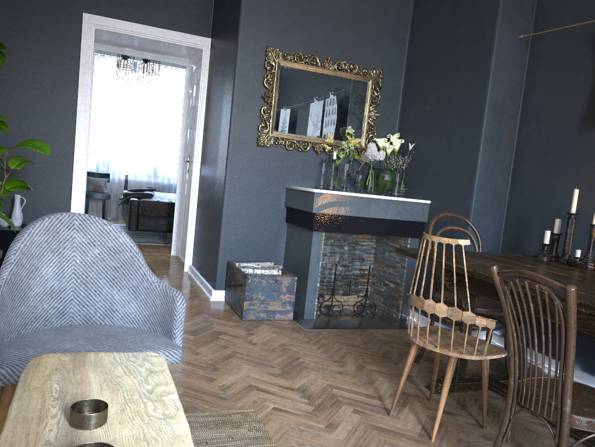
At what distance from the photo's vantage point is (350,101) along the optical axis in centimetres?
432

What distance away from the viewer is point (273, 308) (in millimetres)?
3698

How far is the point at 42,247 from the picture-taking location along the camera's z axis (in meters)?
1.80

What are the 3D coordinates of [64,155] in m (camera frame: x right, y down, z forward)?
(-2.10, -0.69, 4.64)

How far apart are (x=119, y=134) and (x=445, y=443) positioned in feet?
27.1

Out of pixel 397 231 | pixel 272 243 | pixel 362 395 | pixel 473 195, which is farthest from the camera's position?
pixel 272 243

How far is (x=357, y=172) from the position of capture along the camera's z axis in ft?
14.6

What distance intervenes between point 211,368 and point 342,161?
7.55ft

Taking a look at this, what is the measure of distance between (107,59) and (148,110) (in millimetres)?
1059

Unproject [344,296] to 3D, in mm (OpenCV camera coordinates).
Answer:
(390, 533, 4242)

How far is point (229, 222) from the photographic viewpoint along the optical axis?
4104 mm

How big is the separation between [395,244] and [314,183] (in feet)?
2.78

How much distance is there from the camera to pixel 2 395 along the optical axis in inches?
63.7

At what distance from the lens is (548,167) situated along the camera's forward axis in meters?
3.38

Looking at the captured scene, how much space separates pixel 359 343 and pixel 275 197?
1438mm

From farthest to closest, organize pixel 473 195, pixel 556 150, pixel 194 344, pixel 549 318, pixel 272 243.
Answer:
pixel 272 243, pixel 473 195, pixel 556 150, pixel 194 344, pixel 549 318

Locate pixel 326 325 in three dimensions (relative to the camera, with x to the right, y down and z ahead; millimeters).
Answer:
(208, 675, 3735)

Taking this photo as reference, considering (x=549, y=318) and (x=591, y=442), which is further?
(x=591, y=442)

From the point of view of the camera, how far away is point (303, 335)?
3437mm

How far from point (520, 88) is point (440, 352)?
2287 mm

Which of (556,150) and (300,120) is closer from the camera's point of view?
(556,150)

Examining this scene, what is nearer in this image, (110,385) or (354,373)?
(110,385)

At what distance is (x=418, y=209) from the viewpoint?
4017 millimetres
